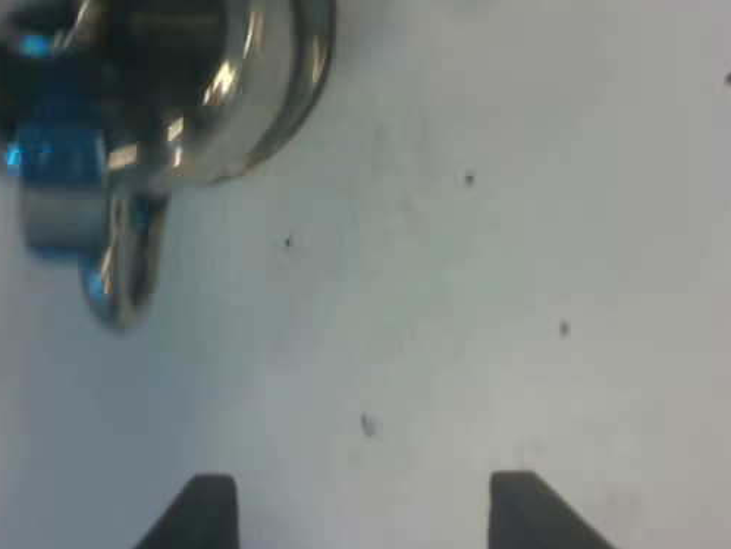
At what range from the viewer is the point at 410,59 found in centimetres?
27.1

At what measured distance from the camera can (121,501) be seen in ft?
0.995

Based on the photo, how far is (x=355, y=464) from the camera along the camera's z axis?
11.74 inches

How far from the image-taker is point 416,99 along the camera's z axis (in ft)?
0.890

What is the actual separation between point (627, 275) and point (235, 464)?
14.1 centimetres

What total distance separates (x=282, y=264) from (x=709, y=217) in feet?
0.442

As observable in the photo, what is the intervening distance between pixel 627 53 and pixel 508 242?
6.7 centimetres

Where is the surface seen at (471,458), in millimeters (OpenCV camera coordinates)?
(35, 60, 293)

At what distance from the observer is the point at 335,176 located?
0.274 metres

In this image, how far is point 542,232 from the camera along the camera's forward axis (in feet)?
0.926

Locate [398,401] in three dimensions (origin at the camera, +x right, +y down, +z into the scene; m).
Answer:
(0.011, 0.041, 0.287)

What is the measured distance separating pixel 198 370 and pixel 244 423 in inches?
0.90

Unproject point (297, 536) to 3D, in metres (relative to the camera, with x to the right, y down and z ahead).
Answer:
(-0.023, 0.089, 0.306)

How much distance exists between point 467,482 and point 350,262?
84mm

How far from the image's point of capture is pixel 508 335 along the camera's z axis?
28.3cm

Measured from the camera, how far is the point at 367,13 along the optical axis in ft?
0.878

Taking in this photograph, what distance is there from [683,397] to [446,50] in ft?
0.449

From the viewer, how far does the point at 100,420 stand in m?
0.301
